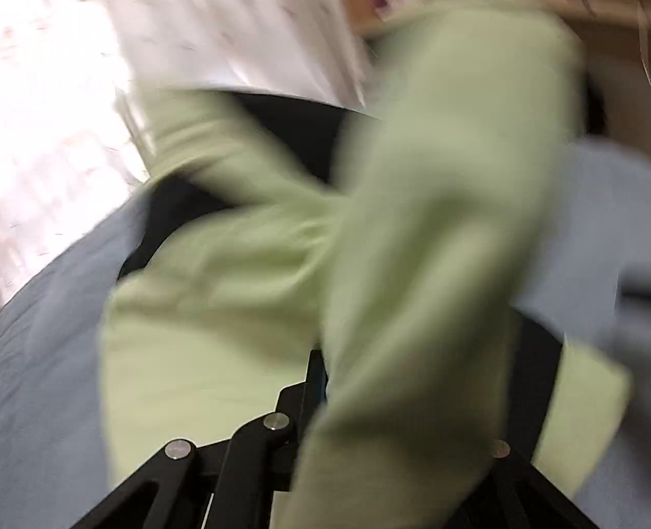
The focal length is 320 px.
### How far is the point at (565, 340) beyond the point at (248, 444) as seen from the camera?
8.5 cm more distance.

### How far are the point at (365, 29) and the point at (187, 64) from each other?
I'd say 64.6 cm.

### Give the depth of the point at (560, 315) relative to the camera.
I'd say 16.5 cm.

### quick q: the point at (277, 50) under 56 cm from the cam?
No.

